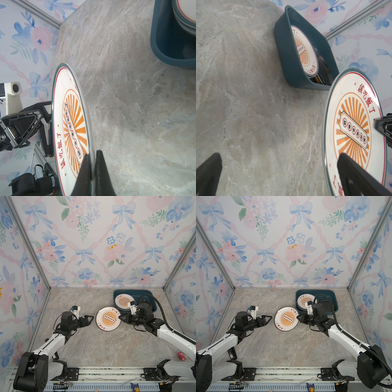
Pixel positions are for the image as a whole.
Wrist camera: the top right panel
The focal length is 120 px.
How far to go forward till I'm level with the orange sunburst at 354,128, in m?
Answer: 0.072 m.
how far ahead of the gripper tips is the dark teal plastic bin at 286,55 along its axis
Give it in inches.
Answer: 11.2 in.
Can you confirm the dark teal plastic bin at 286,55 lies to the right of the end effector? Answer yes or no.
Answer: Yes.
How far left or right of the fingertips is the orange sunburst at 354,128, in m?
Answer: 0.105 m right.
